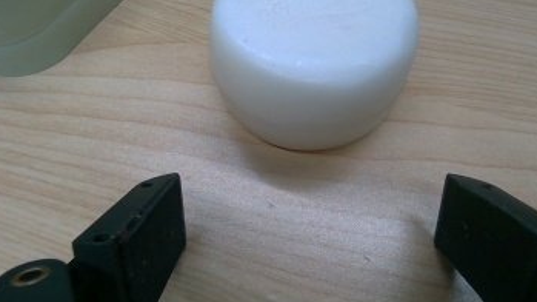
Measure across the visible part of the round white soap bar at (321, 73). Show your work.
True size ≈ 5.7 cm
Opposite edges: (214, 73), (406, 73)
Size in pixels = 406 − 214 = 192 px
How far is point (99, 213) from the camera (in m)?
0.107
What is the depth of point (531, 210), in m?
0.069
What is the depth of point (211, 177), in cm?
11.3
